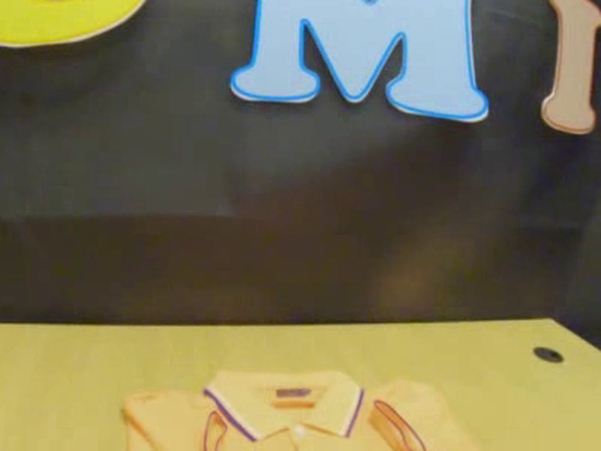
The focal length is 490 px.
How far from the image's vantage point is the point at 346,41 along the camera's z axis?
683 millimetres

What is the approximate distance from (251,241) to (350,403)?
0.309 metres

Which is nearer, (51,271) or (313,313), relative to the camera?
(51,271)

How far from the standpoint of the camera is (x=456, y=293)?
2.671 ft

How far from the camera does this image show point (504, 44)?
0.742 meters

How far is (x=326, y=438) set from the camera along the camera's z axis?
0.446m

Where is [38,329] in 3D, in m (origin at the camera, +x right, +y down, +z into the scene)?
(-0.389, 0.167, 0.621)

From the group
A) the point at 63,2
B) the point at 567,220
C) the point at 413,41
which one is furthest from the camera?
the point at 567,220

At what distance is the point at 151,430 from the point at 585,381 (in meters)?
0.646

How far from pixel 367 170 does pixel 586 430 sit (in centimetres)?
52.3

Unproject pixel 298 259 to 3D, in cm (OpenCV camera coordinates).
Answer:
(-0.3, 5.7, 72.5)

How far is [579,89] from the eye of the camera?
0.763 m

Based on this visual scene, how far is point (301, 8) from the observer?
2.176ft

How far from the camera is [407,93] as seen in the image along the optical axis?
71.4cm

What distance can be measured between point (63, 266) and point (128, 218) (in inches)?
5.13

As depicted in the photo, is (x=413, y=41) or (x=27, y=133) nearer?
(x=27, y=133)

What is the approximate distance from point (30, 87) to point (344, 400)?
639 mm

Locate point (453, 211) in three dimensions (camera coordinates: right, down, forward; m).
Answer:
(0.255, -0.034, 0.778)

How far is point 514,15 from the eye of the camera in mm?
738

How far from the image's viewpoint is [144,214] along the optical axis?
0.655m

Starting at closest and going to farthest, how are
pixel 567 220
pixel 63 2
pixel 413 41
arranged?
1. pixel 63 2
2. pixel 413 41
3. pixel 567 220

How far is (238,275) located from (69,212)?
270mm
